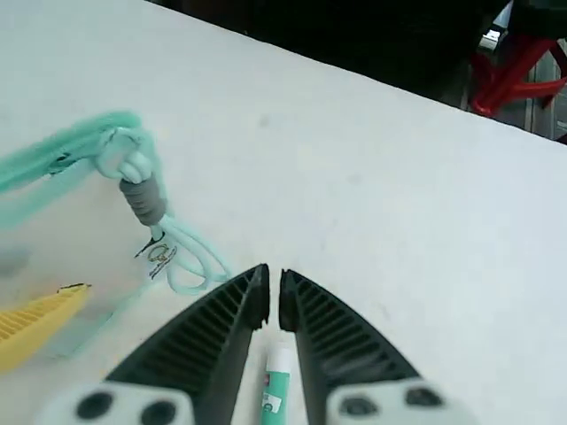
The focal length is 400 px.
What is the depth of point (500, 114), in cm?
144.6
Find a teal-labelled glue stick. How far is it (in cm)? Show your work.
Position in the image: (278, 367)
Endpoints: (264, 383), (288, 385)
Size in the image = sqrt((288 - 264)^2 + (385 - 383)^2) = 24 px
True size: about 2.0 cm
Depth = focal length * true size / size in the image = 400 * 2.0 / 24 = 33.3 cm
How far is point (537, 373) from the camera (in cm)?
35.7
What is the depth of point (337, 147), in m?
0.43
